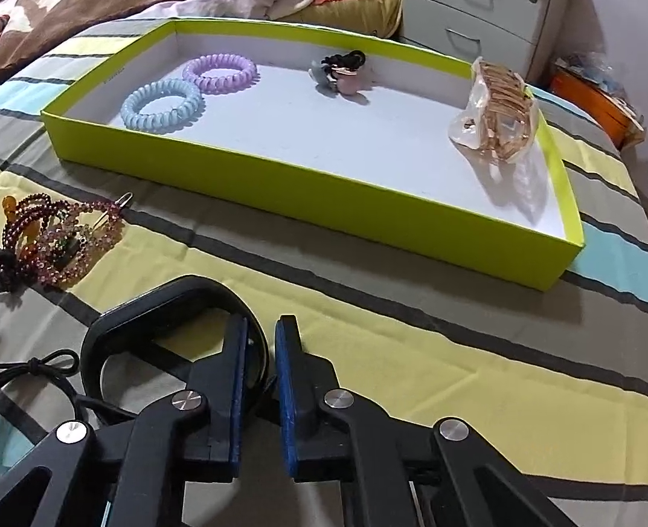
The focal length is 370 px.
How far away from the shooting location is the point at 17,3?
0.593m

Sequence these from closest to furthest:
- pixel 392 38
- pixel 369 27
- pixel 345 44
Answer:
pixel 345 44, pixel 369 27, pixel 392 38

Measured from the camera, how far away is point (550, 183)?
16.9 centimetres

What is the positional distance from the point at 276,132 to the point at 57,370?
162 mm

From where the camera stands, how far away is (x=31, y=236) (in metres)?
0.137

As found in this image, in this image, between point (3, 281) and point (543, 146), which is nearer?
point (3, 281)

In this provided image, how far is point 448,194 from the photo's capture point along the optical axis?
0.600ft

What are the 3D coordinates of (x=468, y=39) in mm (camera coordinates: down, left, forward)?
(-551, -397, 778)

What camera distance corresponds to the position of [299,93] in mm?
224

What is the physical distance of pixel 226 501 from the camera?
0.316 feet

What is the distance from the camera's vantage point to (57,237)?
0.131m

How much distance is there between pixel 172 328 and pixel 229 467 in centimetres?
7.7

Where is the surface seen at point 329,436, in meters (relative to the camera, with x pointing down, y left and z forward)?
(0.036, -0.002, 0.073)

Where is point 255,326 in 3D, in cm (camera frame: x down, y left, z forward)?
(2.1, 2.3, 12.3)

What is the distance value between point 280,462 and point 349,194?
3.87 inches

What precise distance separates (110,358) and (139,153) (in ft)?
0.308

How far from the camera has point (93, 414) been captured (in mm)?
103

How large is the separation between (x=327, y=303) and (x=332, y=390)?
0.060m

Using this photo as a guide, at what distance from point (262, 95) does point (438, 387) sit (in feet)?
0.639

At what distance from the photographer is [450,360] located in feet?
0.434

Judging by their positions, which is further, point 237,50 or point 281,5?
point 281,5

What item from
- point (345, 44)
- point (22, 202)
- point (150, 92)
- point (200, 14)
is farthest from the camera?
point (200, 14)

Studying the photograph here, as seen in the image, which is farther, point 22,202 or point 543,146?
point 543,146
